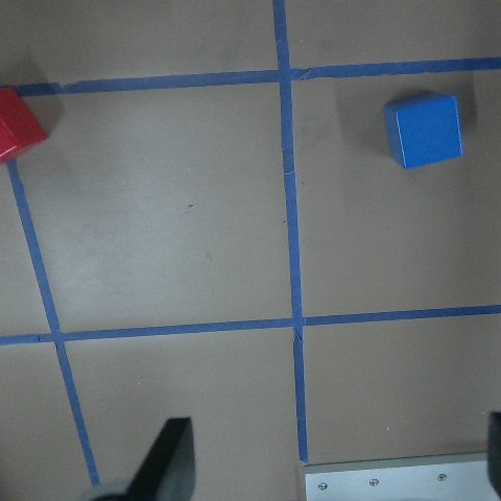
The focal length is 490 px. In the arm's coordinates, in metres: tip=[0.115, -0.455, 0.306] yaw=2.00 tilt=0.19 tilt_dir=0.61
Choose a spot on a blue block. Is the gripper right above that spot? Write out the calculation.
Blue block: pixel (421, 122)
Going straight down, the gripper lands at: (302, 215)
Offset right in the picture ≈ 0.093 m
Offset up in the picture ≈ 0.085 m
Picture right, in the arm's axes = (cos(yaw), sin(yaw)) = (cos(2.00), sin(2.00)) = (-0.416, 0.909)
Picture up, in the arm's axes = (-sin(yaw), cos(yaw)) = (-0.909, -0.416)
Move = offset right * picture right + offset up * picture up = 0.093 * (-0.416, 0.909) + 0.085 * (-0.909, -0.416) = (-0.116, 0.049) m
New position = tip + move = (0.115, -0.455) + (-0.116, 0.049) = (-0.001, -0.406) m
Distance to move = sqrt((-0.116)^2 + 0.049^2) = 0.126 m
Lined up (within 0.02 m)? 0.126 >= 0.02, so no
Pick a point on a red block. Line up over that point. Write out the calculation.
Red block: pixel (1, 127)
Going straight down, the gripper lands at: (302, 215)
Offset right in the picture ≈ -0.233 m
Offset up in the picture ≈ 0.088 m
Picture right, in the arm's axes = (cos(yaw), sin(yaw)) = (cos(2.00), sin(2.00)) = (-0.416, 0.909)
Picture up, in the arm's axes = (-sin(yaw), cos(yaw)) = (-0.909, -0.416)
Move = offset right * picture right + offset up * picture up = -0.233 * (-0.416, 0.909) + 0.088 * (-0.909, -0.416) = (0.017, -0.248) m
New position = tip + move = (0.115, -0.455) + (0.017, -0.248) = (0.132, -0.703) m
Distance to move = sqrt(0.017^2 + (-0.248)^2) = 0.249 m
Already lined up (within 0.02 m)? 0.249 >= 0.02, so no
